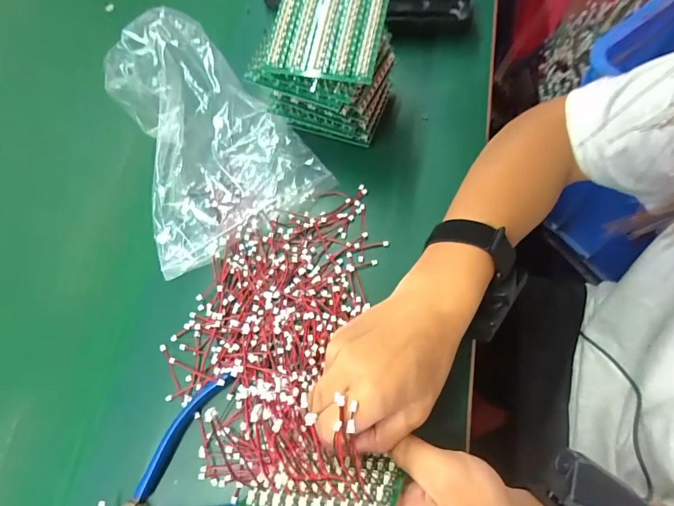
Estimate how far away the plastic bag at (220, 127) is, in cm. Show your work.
Edges: (126, 25), (245, 225)
Physical size ≈ 21.3 cm
Apparent size = √((245 - 126)² + (225 - 25)²) = 233 px
Focal length ≈ 390 px
Distance = focal length · physical size / apparent size = 390 · 21.3 / 233 = 35.7 cm
